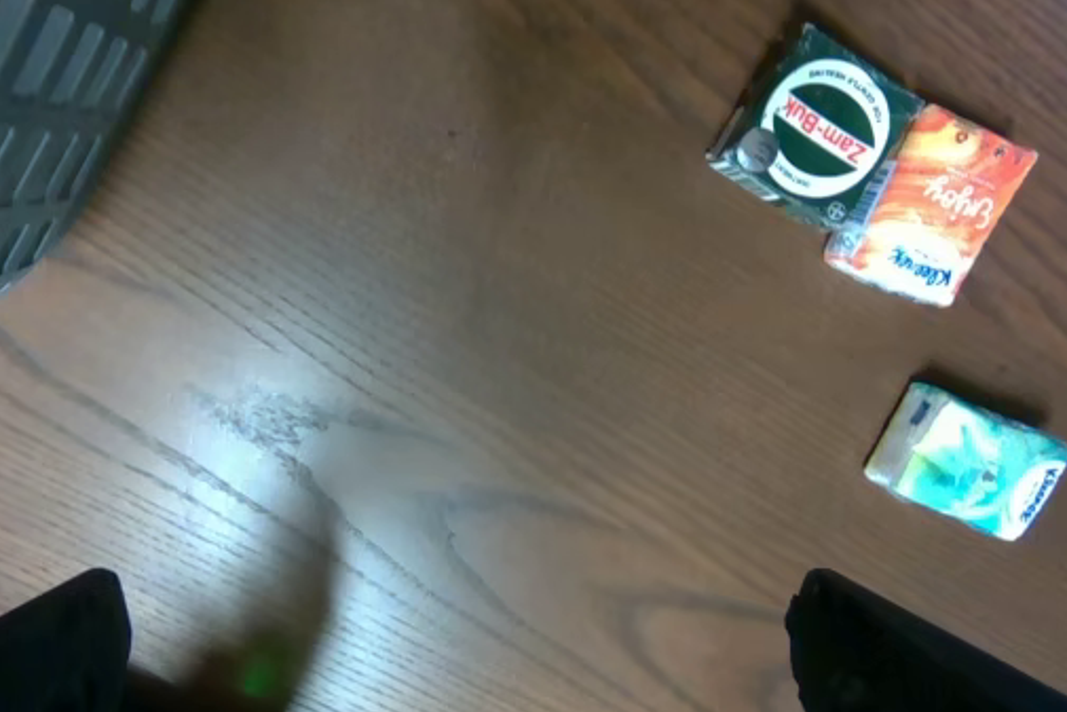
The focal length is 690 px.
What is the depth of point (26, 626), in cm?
7.9
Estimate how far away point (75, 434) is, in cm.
33.2
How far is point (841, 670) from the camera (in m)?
0.080
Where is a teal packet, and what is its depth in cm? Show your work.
Location: (962, 461)
Edge pixels: (946, 514), (989, 413)
Span in the image = √((989 − 946)² + (514 − 413)²) = 110 px
Actual span ≈ 5.1 cm
Distance from the camera = focal length × actual span ÷ span in the image = 690 × 5.1 ÷ 110 = 32.0 cm
